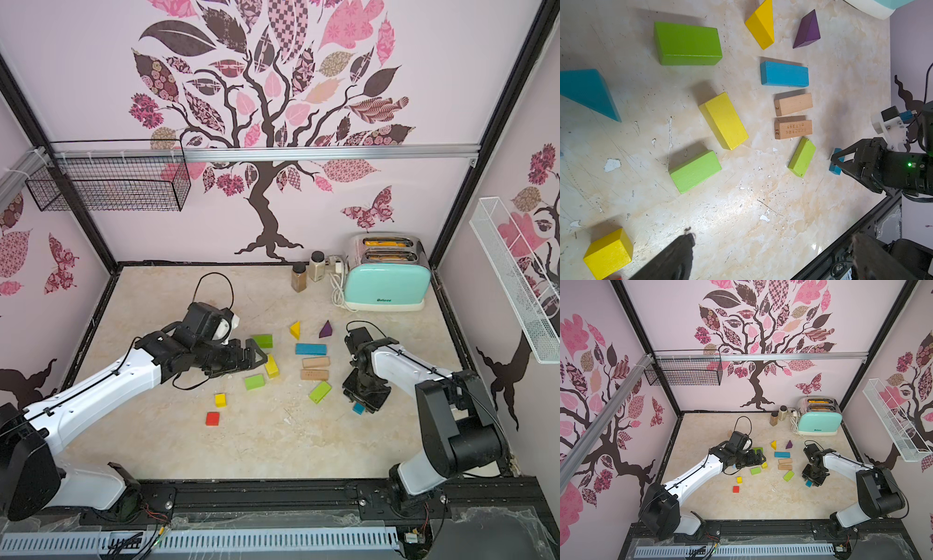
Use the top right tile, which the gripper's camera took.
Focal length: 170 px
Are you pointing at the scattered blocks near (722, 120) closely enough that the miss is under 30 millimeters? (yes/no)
no

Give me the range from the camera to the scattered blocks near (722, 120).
I'd estimate 200 millimeters.

